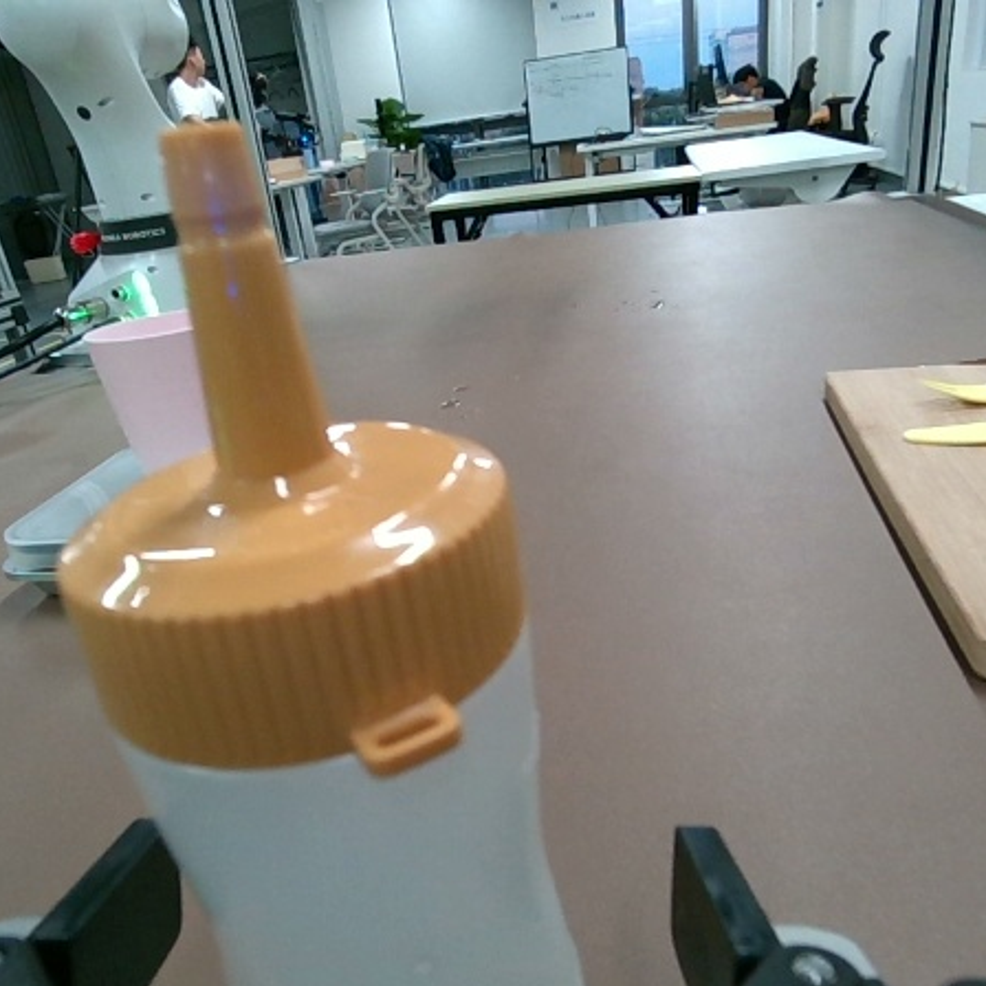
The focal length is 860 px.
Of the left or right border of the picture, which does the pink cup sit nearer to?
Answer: Left.
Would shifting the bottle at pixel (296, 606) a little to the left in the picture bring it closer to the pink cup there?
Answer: Yes.
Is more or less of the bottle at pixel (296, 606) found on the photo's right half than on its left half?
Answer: Less.
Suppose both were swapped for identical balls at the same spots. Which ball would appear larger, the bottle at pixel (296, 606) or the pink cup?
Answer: The bottle.
